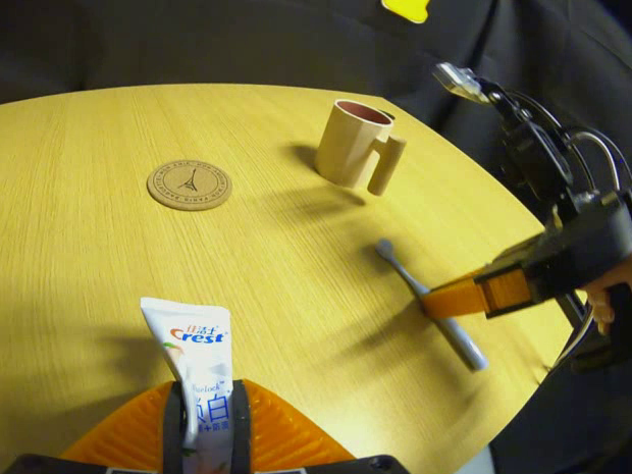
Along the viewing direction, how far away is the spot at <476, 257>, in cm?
40.4
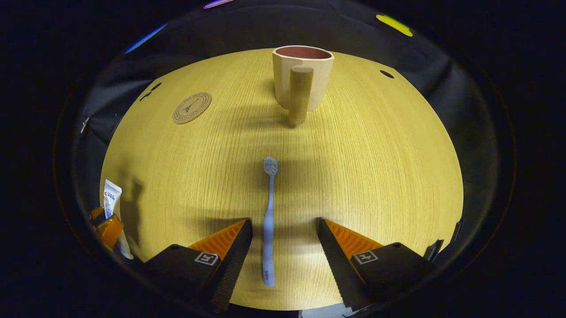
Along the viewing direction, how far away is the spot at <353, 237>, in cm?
9.5
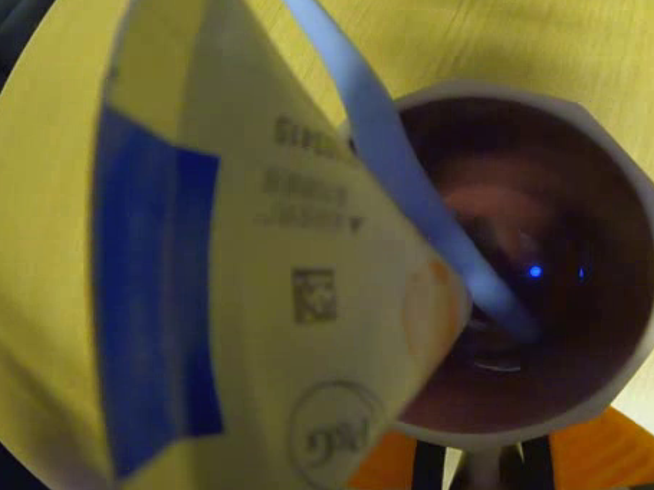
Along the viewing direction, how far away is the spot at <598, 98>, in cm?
17.2
